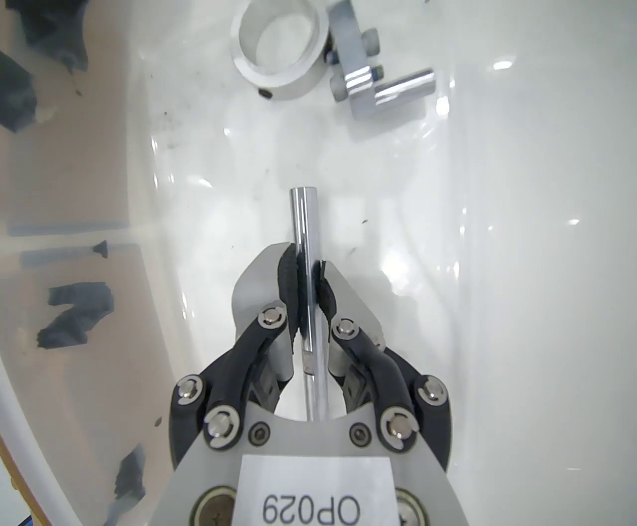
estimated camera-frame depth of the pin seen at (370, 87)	8.7 centimeters
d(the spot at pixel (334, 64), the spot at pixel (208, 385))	13.9 centimeters
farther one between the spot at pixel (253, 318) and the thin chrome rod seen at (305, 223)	The thin chrome rod seen at (305, 223)
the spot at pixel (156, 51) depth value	13.3 centimeters
